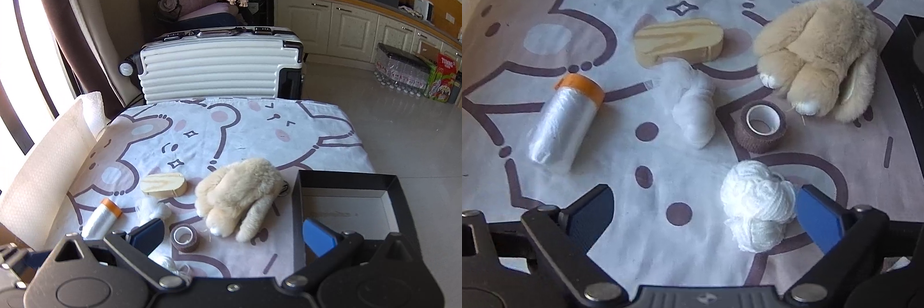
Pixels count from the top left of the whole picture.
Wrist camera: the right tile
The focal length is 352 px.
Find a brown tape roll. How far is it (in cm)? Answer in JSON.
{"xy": [760, 127], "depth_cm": 32.3}
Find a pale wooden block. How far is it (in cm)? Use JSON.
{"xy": [679, 46], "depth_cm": 34.9}
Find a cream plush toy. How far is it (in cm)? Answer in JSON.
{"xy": [819, 58], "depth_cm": 30.4}
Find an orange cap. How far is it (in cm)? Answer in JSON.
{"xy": [584, 86], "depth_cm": 30.0}
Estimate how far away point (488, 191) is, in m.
0.278
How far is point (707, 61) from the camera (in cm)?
36.8
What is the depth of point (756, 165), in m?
0.264
